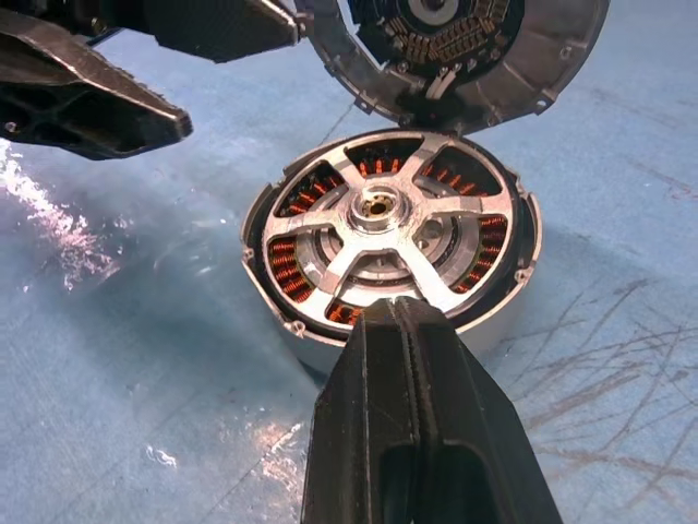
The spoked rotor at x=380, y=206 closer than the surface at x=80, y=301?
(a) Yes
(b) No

a

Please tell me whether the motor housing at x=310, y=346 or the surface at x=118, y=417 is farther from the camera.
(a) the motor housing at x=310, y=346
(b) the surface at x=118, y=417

b

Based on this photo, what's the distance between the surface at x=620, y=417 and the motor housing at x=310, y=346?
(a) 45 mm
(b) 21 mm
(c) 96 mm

c

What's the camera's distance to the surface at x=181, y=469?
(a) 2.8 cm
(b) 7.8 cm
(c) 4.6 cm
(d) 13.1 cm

d

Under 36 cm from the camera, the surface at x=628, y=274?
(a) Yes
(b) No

a

